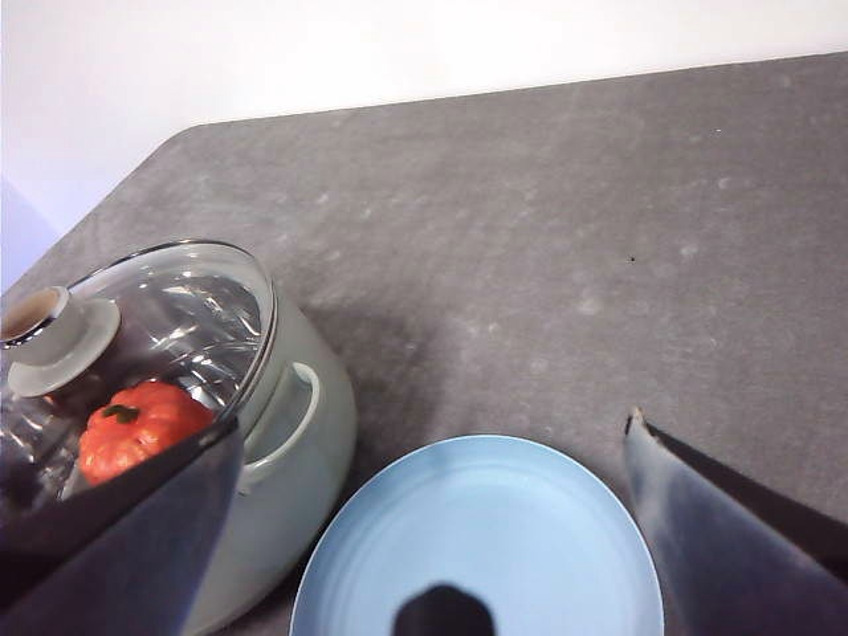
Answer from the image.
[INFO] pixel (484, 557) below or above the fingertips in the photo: below
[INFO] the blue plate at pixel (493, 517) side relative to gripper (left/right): right
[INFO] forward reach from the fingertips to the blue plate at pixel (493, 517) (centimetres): 18
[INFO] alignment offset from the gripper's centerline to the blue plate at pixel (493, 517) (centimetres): right: 4; down: 17
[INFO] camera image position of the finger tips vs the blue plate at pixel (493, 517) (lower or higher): higher
